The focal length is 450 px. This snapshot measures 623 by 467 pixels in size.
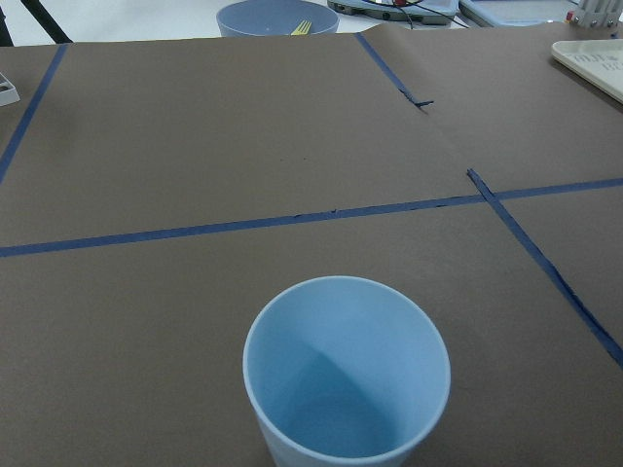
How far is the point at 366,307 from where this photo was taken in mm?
201

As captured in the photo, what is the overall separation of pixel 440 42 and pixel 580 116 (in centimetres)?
23.8

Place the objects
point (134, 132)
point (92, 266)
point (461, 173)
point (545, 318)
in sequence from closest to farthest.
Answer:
point (545, 318) < point (92, 266) < point (461, 173) < point (134, 132)

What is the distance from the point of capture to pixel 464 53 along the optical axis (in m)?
0.619

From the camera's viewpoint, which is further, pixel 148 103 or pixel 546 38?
pixel 546 38

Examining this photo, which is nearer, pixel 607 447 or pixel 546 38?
pixel 607 447

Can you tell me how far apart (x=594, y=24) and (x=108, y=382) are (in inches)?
32.60

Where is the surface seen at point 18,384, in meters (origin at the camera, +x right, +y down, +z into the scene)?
(-0.159, 0.081, 0.245)

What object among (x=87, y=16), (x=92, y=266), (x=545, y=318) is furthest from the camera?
(x=87, y=16)

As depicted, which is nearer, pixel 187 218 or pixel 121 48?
pixel 187 218

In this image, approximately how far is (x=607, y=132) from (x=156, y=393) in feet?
1.623

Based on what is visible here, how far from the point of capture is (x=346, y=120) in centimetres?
47.0

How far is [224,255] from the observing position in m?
0.321

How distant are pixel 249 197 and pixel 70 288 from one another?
147mm

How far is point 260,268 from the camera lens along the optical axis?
1.029 ft

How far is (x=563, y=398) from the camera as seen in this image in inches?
9.81

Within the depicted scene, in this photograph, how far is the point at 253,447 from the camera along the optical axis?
8.84 inches

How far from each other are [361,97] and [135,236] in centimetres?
30.0

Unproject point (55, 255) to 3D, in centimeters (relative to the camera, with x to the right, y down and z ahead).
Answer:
(-17.9, 1.3, 31.5)

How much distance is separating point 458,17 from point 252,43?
655 mm

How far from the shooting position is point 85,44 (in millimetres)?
595

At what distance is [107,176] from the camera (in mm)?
385

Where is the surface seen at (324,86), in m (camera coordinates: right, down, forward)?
(0.015, -0.175, 0.529)
